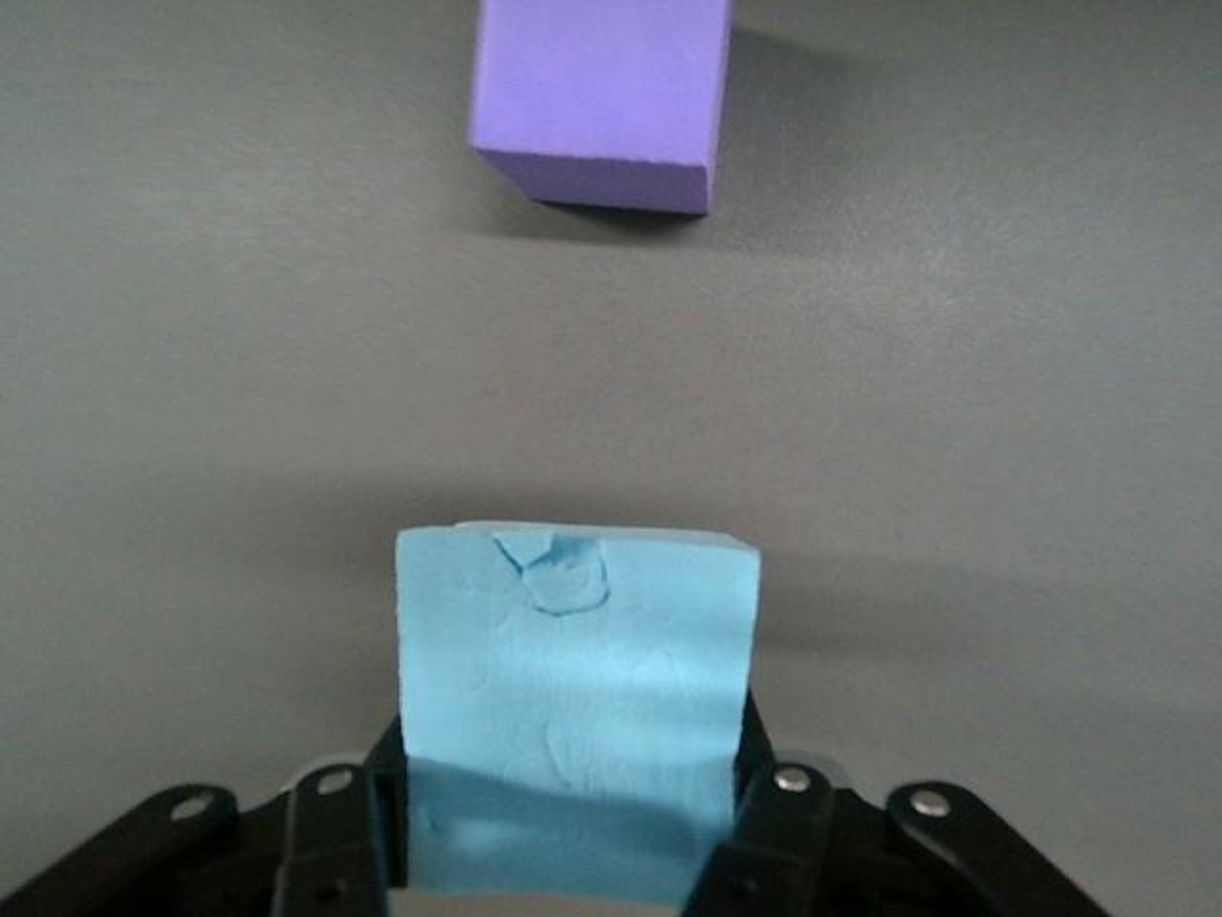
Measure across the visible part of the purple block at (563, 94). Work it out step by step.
Physical size ≈ 6.3 cm
Edges: (473, 87), (719, 107)
Apparent size = sqrt((719 - 473)^2 + (107 - 87)^2) = 247 px
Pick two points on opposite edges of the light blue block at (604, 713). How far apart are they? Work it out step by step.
Physical size ≈ 5.4 cm
Edges: (402, 702), (739, 721)
Apparent size = sqrt((739 - 402)^2 + (721 - 702)^2) = 338 px
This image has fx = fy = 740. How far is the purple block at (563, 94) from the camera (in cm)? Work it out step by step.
Depth = focal length * physical size / apparent size = 740 * 6.3 / 247 = 18.9 cm
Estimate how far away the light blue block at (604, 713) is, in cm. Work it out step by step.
Depth = focal length * physical size / apparent size = 740 * 5.4 / 338 = 11.8 cm
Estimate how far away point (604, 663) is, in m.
0.114
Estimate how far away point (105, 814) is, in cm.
29.0
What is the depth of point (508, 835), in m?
0.118
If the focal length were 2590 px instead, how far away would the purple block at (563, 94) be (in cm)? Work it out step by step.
Depth = focal length * physical size / apparent size = 2590 * 6.3 / 247 = 66.1 cm
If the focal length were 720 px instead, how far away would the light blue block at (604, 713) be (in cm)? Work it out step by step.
Depth = focal length * physical size / apparent size = 720 * 5.4 / 338 = 11.5 cm
